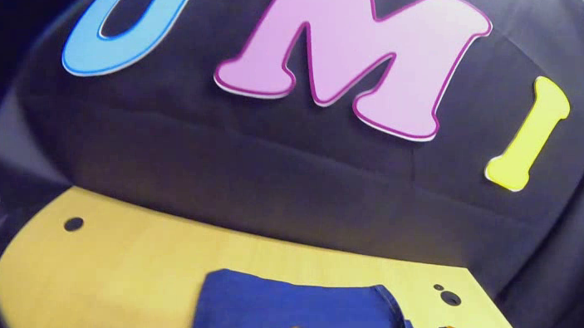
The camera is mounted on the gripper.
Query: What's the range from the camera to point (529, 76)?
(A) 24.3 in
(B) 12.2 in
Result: B
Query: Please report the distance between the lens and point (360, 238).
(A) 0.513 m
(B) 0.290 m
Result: A
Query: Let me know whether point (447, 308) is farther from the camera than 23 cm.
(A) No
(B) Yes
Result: B
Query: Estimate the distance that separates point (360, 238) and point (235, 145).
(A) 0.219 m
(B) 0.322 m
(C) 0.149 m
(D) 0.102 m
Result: B
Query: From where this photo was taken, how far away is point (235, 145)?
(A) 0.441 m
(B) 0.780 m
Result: A
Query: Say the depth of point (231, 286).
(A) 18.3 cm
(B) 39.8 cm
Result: B
